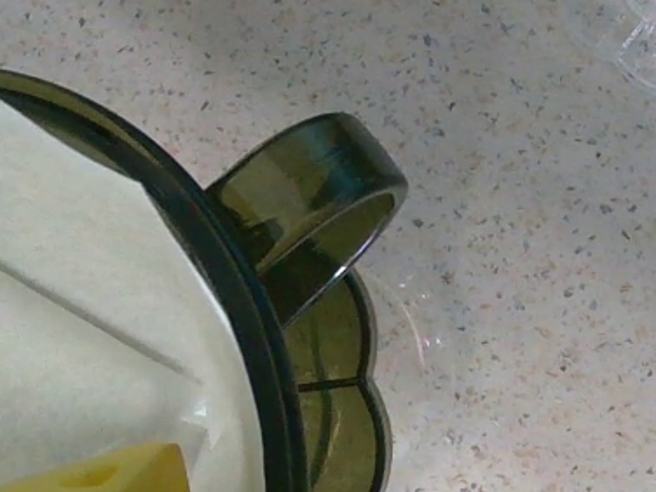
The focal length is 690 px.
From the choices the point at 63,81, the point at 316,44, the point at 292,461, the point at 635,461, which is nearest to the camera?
the point at 292,461

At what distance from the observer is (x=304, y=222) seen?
0.319 ft

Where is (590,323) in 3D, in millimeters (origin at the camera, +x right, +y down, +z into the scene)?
(97, 29, 243)

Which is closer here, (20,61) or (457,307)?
(457,307)

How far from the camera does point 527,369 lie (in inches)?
9.76

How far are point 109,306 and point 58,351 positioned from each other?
0.039ft

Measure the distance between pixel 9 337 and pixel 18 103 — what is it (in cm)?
3.7

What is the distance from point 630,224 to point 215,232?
20.1 centimetres

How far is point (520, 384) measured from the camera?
9.76 inches

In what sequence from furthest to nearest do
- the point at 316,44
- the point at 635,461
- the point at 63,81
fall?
the point at 63,81, the point at 316,44, the point at 635,461

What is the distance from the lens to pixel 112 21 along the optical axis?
0.31 meters

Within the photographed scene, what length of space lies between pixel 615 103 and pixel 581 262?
0.06 m

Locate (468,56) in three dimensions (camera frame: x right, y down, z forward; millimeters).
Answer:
(56, -76, 266)

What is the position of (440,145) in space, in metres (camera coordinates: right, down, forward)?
(0.044, -0.040, 0.266)

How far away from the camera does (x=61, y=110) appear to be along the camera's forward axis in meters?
0.09

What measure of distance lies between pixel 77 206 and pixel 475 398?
189 millimetres

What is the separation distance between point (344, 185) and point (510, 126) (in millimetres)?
179

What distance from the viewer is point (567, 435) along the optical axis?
24.2 centimetres

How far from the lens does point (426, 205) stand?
265 mm

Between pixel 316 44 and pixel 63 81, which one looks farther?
pixel 63 81

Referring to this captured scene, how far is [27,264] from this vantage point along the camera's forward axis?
0.347ft

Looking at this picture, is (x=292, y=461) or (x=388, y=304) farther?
(x=388, y=304)

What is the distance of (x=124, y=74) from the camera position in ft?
1.00
